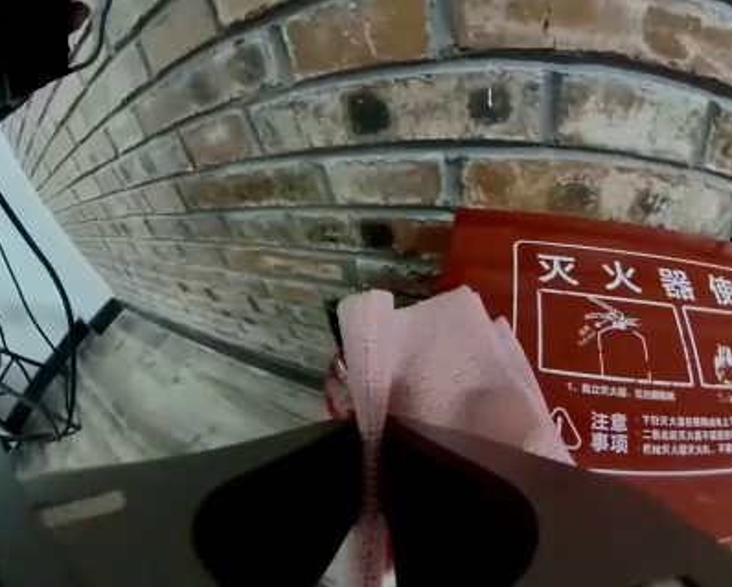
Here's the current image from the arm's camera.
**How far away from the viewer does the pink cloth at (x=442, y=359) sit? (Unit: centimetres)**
Its depth is about 11.3 centimetres.

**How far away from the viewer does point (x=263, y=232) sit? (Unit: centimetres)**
Its depth is about 34.0 centimetres.

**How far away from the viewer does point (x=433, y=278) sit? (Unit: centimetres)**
Its depth is about 29.0 centimetres.

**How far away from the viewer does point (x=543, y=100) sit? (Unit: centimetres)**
Its depth is about 13.6 centimetres.

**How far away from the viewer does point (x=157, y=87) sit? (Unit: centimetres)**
Its depth is about 22.3 centimetres.

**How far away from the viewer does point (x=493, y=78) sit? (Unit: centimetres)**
Its depth is about 14.0 centimetres.

